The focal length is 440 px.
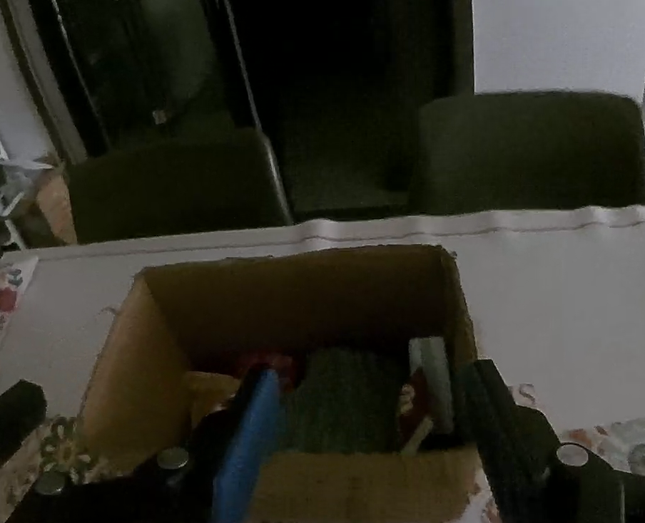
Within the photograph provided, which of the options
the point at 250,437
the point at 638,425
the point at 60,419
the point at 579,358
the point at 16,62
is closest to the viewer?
the point at 250,437

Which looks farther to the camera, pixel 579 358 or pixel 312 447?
pixel 579 358

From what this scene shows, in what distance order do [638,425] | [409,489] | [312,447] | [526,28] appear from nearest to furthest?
[409,489] < [312,447] < [638,425] < [526,28]

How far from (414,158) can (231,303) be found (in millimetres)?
343

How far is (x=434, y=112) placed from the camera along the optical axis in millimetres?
540

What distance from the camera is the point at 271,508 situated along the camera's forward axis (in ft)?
0.870

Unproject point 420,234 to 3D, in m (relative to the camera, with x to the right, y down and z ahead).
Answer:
(0.118, -0.032, 0.522)

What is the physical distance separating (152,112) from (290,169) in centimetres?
59.0

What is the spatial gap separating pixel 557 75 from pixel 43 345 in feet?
4.696

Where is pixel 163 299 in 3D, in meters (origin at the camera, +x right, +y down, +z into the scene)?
(-0.129, 0.031, 0.338)

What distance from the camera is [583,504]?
0.059 m

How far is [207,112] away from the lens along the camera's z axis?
151.7 cm

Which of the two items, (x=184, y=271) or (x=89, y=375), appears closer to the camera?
(x=184, y=271)

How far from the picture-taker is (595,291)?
0.403 metres

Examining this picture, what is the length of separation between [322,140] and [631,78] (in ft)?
3.656

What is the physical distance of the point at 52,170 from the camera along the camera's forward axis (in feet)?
5.058

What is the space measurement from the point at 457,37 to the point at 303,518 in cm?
121.4

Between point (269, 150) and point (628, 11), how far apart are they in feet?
3.932

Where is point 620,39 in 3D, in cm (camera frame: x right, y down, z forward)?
(89.2, -69.0, 99.1)

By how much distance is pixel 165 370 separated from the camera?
342 mm

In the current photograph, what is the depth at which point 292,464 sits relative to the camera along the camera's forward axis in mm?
192

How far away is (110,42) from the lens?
1.329 m

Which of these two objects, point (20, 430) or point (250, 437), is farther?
point (20, 430)
